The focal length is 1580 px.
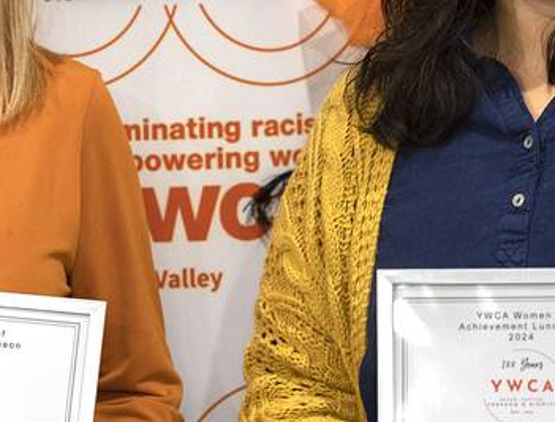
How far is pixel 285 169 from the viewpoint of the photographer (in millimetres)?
2985

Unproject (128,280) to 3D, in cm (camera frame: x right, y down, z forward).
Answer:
(-25, 12, 263)

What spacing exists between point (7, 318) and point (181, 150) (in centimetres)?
79

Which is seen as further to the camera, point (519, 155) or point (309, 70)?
point (309, 70)

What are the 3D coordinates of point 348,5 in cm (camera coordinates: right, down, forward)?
(13, -38, 291)

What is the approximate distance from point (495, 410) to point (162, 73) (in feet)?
3.71

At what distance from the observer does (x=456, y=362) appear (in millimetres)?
2118

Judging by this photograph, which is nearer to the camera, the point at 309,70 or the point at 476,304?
the point at 476,304

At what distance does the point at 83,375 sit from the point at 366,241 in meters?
0.46

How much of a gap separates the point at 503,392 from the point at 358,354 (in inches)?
11.8

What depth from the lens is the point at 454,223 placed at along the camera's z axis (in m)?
2.27

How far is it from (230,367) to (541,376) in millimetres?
1010

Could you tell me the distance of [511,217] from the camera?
222 cm

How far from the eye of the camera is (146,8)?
2.95m

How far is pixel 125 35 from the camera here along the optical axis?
9.71ft

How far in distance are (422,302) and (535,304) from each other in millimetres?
151

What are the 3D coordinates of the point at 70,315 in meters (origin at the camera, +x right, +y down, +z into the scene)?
(-0.30, 0.15, 2.27)

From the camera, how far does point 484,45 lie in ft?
8.01

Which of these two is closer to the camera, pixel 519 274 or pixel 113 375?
pixel 519 274

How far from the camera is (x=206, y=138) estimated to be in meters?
2.97

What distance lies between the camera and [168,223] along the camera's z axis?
299 centimetres
